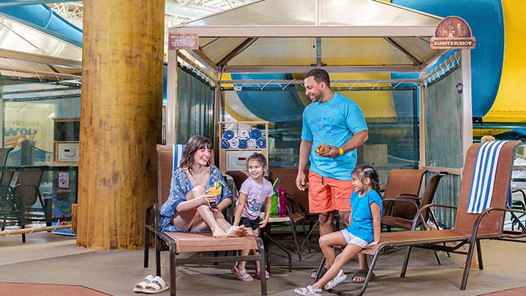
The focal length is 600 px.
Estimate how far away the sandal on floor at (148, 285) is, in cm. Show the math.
Opposite edges: (133, 287), (168, 287)
Real span ≈ 21.2 cm
Apparent span = 168 − 133 = 35 px
Distance from the camera = focal length × real span / apparent span = 600 × 21.2 / 35 = 363.4 cm
